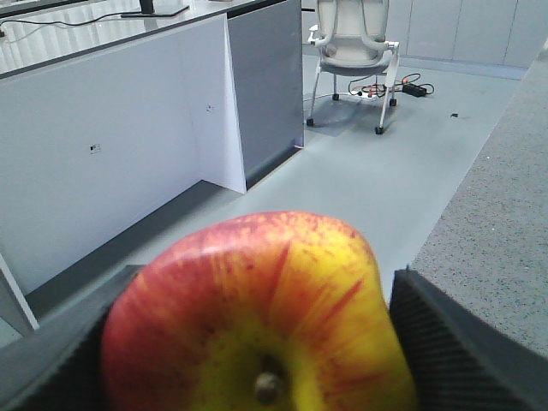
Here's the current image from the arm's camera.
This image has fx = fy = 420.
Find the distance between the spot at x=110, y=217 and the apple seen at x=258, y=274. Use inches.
Approx. 81.9 inches
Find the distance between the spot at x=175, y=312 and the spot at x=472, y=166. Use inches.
Approx. 30.8 inches
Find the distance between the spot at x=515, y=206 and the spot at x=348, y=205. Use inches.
Approx. 58.2 inches
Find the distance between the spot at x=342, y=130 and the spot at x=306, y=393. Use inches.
Approx. 113.8 inches
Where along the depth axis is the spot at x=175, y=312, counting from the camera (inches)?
Approx. 3.4 inches
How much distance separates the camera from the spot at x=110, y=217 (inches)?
Approx. 79.5 inches
